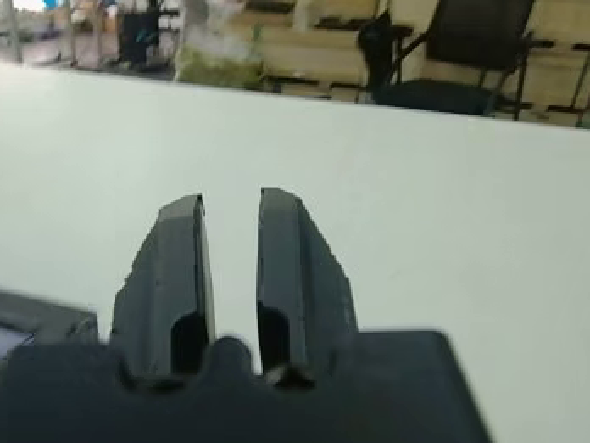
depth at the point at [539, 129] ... 0.62 metres.
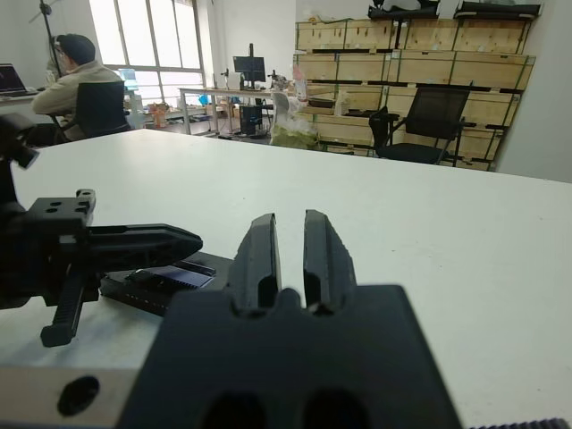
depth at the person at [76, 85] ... 1.63 metres.
